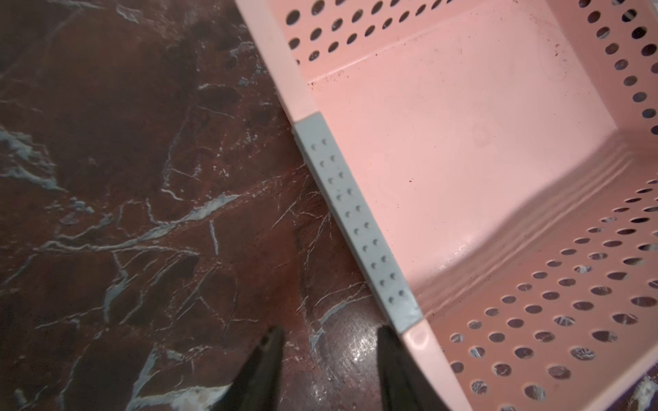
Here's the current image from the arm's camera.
| gap fingertips the pink basket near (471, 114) | 19.1 cm |
